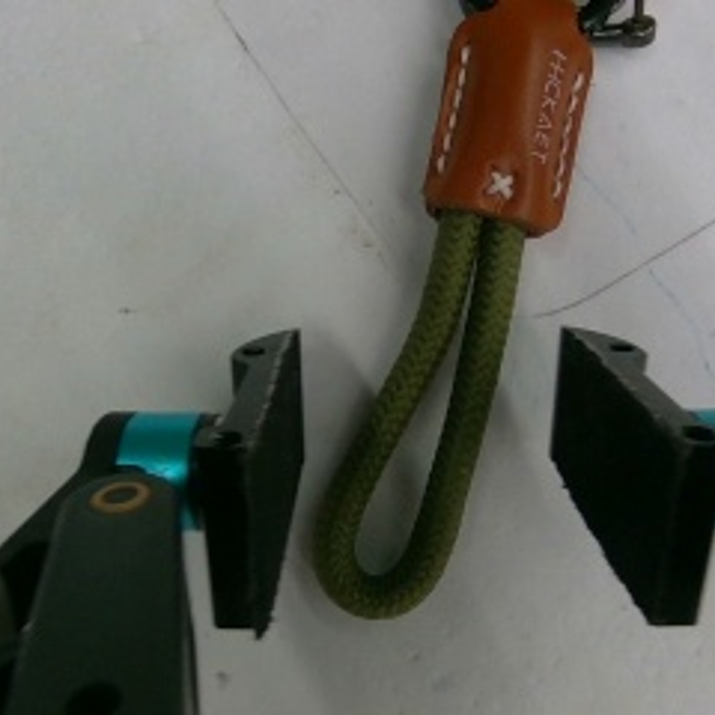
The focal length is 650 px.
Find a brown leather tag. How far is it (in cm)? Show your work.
Pixel: (519, 55)
Edge pixels: (446, 96), (580, 123)
Size in the image = sqrt((580 - 446)^2 + (123 - 96)^2) = 137 px
Real size ≈ 2.2 cm
Depth = focal length * real size / size in the image = 650 * 2.2 / 137 = 10.4 cm
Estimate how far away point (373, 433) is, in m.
0.11
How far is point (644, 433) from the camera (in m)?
0.07
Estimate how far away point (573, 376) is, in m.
0.09
